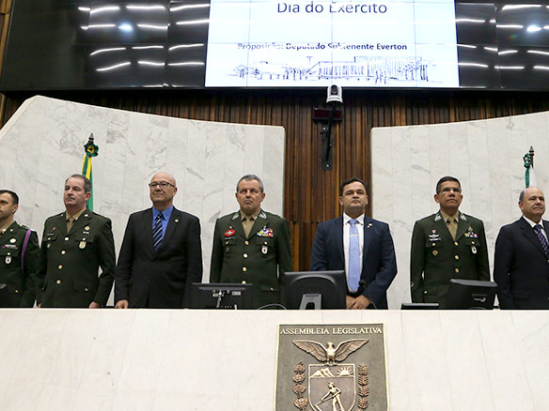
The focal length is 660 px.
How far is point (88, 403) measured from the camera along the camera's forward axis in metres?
2.21

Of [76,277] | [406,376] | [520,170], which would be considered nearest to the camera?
[406,376]

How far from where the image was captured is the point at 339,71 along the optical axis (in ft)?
18.8

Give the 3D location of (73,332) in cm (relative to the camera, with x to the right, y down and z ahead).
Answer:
(-70, 45, 240)

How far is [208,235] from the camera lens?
5411 mm

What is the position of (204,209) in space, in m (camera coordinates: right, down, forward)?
(-0.57, 0.03, 5.48)

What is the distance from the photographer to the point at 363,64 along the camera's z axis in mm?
5737

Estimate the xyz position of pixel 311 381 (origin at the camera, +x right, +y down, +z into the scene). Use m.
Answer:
(0.12, 0.57, 2.17)

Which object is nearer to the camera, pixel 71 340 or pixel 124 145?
pixel 71 340

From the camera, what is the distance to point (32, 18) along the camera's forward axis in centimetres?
614

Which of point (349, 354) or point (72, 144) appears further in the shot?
point (72, 144)

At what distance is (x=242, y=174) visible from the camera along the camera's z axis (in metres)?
5.56

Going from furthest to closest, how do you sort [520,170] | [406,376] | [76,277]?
[520,170] > [76,277] > [406,376]

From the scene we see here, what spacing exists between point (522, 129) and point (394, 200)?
1.20 meters

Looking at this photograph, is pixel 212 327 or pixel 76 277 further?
pixel 76 277

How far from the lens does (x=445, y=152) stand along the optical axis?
213 inches

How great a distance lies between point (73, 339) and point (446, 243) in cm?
185

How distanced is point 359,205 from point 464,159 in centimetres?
219

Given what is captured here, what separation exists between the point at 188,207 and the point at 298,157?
1077 mm

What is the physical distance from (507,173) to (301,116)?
6.07 feet

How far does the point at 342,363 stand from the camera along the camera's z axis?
7.24ft

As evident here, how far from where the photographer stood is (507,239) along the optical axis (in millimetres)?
3099

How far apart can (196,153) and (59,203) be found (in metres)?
1.13
